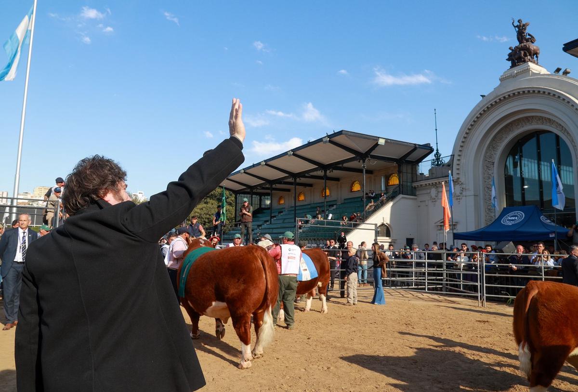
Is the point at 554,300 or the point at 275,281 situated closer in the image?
the point at 554,300

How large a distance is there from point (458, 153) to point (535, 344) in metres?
19.1

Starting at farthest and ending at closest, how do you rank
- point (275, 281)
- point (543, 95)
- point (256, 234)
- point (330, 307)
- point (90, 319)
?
1. point (256, 234)
2. point (543, 95)
3. point (330, 307)
4. point (275, 281)
5. point (90, 319)

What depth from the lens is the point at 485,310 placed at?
11.2 m

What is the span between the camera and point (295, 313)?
10.6m

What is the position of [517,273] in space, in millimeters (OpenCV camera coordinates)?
(7295, 2473, 12680)

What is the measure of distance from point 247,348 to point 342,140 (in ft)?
57.8

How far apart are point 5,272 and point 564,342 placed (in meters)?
9.56

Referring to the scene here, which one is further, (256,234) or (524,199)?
(256,234)

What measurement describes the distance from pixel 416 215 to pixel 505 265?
12657mm

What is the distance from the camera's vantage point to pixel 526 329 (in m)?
4.57

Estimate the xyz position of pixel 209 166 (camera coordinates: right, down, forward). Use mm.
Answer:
(-336, -125, 1673)

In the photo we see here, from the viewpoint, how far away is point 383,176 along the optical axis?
27641mm

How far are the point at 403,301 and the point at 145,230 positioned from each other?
12642 mm

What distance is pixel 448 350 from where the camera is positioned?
7023mm

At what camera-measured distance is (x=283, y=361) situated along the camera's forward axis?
20.4 feet

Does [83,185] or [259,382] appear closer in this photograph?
[83,185]

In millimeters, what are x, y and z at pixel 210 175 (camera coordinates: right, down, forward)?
(-330, -88, 1662)

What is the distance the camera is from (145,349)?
1.62 meters

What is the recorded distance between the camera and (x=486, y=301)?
44.2 ft

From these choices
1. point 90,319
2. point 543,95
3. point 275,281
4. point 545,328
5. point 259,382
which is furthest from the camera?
point 543,95

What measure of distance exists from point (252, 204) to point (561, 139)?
2630 cm

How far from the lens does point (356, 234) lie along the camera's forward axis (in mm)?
22328
